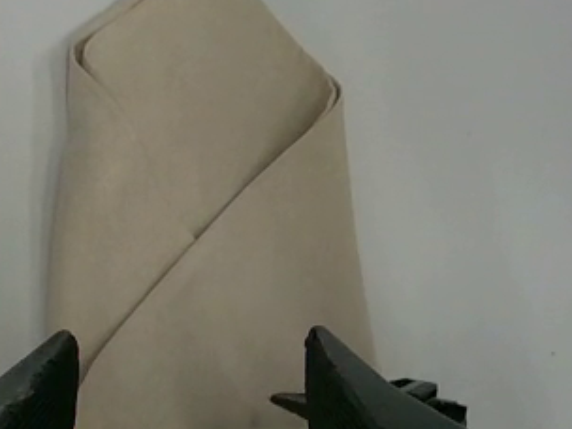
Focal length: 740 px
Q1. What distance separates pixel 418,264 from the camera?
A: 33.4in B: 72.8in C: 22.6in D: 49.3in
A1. C: 22.6in

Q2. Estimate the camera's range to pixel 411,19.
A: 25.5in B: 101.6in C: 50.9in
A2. A: 25.5in

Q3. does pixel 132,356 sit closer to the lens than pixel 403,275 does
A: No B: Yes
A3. B: Yes

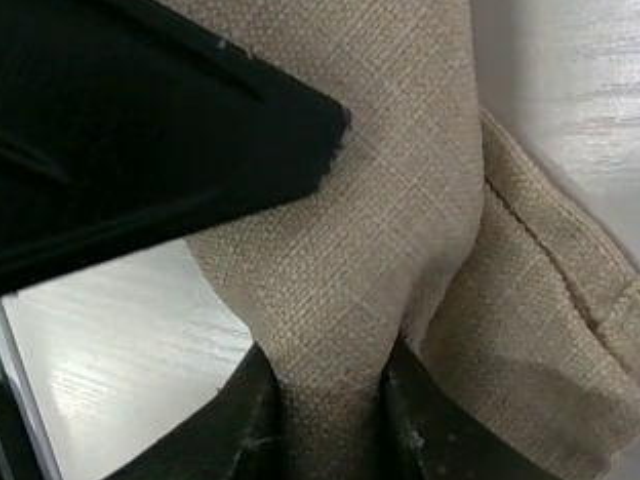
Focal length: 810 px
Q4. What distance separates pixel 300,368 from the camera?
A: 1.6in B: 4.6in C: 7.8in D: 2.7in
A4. B: 4.6in

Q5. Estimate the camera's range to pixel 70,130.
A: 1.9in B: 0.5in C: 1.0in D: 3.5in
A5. D: 3.5in

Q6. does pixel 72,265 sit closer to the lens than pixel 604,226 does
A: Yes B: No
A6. A: Yes

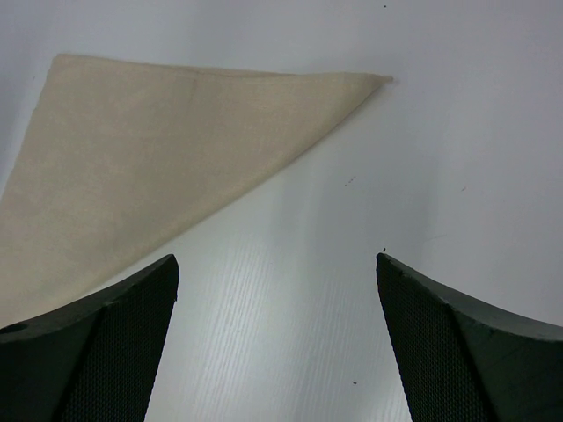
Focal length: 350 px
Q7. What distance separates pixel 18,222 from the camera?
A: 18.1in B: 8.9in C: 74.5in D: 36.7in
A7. A: 18.1in

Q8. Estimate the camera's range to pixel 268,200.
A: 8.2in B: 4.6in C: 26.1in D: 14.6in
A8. D: 14.6in

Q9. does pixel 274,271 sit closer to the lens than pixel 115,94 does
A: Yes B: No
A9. A: Yes

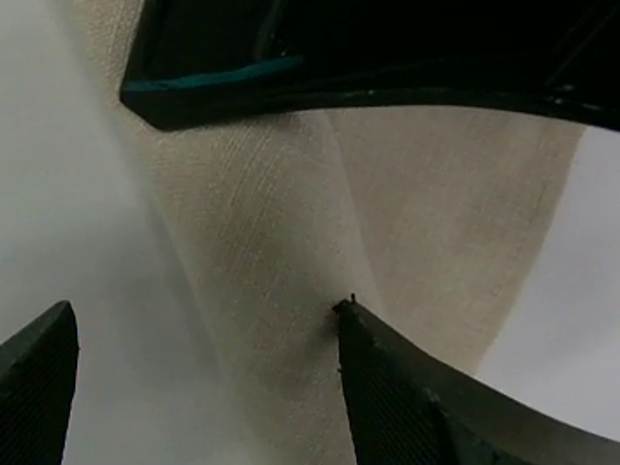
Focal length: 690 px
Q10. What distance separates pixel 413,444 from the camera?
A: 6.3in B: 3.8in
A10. B: 3.8in

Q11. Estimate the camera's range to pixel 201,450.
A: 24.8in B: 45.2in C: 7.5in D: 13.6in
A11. C: 7.5in

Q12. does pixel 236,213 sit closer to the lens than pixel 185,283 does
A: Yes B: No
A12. A: Yes

